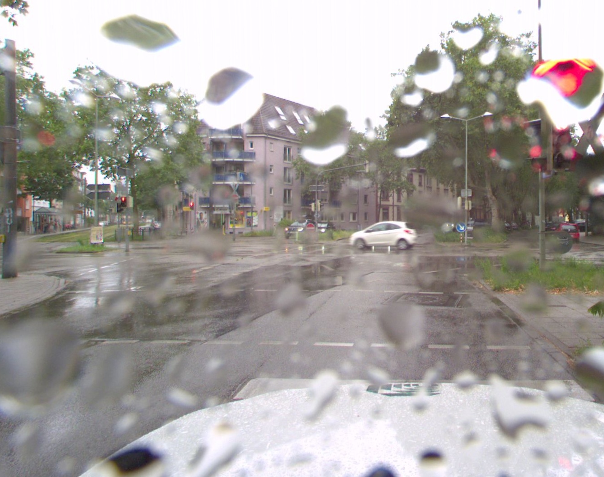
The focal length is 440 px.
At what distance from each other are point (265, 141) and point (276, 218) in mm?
9417

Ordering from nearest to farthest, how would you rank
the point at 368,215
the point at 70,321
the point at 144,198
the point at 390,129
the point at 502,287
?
the point at 70,321
the point at 502,287
the point at 390,129
the point at 144,198
the point at 368,215

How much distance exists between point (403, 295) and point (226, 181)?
1926 inches

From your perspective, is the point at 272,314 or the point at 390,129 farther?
the point at 390,129

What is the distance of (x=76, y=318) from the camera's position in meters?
7.78

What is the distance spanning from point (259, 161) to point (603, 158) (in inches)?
2005

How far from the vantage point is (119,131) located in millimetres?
42790

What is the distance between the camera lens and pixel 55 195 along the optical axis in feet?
222

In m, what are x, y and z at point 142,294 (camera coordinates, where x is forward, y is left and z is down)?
(10.21, 3.19, 1.13)

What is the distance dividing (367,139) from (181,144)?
3350 cm

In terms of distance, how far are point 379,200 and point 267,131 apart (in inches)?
973

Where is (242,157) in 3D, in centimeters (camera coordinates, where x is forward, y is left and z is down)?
(5523, 660, -965)

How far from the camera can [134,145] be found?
4430 centimetres

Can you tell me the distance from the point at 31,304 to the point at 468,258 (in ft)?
73.2

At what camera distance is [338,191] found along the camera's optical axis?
65437 mm

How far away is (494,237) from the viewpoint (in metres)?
30.0

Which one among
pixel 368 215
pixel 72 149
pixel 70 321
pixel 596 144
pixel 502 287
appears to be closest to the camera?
pixel 596 144

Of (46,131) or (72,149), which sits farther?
(46,131)

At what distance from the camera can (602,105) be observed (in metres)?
6.06

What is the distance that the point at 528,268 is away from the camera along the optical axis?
34.5ft

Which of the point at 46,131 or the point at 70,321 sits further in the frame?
the point at 46,131

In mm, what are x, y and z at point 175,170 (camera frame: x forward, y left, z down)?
(37646, 9595, -5408)

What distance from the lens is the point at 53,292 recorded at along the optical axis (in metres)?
11.3
